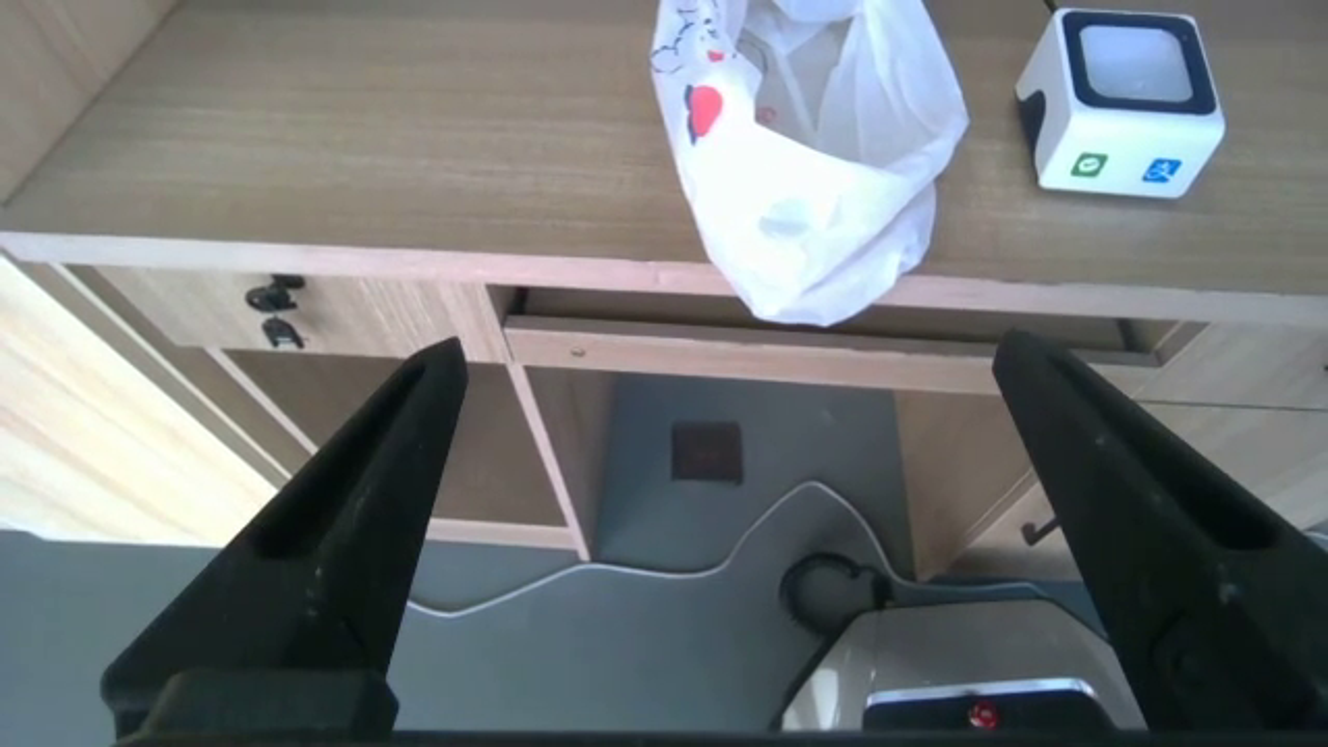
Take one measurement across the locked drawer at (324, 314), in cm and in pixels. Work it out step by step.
Real size ≈ 28.3 cm
Opposite edges: (136, 305), (496, 323)
Apparent size = √((496 − 136)² + (323 − 305)²) = 360 px
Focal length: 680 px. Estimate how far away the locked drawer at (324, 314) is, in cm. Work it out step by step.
Depth = focal length × real size / apparent size = 680 × 28.3 / 360 = 53.5 cm
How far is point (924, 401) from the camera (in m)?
1.01
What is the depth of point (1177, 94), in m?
0.42
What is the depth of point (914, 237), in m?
0.40
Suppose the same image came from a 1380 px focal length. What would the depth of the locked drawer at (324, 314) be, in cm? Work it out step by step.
Depth = focal length × real size / apparent size = 1380 × 28.3 / 360 = 108.5 cm
